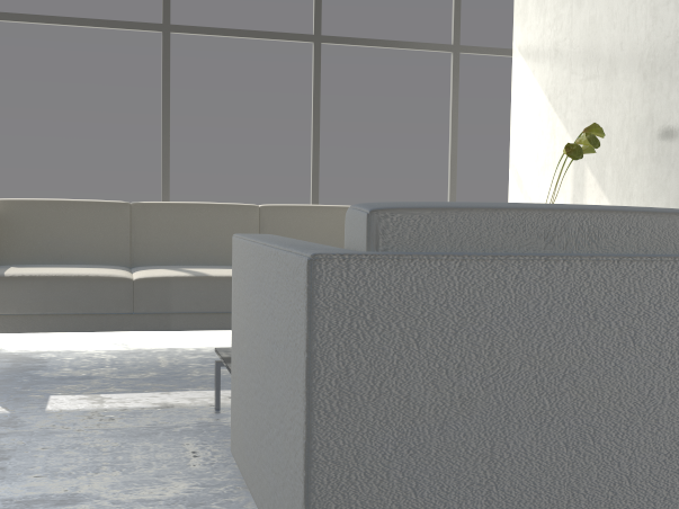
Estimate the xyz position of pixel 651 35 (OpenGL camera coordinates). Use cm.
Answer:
(135, 95, -427)

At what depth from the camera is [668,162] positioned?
4124 millimetres

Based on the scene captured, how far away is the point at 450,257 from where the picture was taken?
1.24m

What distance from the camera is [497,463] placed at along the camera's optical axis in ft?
4.15

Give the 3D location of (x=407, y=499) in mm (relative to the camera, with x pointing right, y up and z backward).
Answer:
(85, -307, -1242)

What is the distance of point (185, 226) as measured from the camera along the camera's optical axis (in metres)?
4.53

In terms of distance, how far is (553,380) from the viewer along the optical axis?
4.19ft

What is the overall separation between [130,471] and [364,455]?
1.37m

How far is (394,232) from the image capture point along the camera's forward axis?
4.23ft

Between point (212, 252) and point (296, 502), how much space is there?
132 inches

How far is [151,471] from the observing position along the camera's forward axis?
245cm

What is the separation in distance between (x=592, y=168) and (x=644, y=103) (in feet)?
1.80

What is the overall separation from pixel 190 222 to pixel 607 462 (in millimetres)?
3413

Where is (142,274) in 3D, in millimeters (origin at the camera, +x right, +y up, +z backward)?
(-772, -79, -3995)

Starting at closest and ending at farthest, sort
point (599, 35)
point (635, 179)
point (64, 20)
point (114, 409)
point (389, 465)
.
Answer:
point (389, 465) < point (114, 409) < point (635, 179) < point (599, 35) < point (64, 20)

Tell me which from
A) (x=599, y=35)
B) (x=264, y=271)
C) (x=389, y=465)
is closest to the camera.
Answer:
(x=389, y=465)

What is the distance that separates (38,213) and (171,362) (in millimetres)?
892

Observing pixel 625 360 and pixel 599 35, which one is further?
pixel 599 35

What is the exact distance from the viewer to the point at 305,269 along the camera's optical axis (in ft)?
3.99

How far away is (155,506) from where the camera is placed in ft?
7.12

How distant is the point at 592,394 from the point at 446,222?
30 cm

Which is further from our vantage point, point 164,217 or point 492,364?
point 164,217

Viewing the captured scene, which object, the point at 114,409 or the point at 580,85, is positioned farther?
the point at 580,85
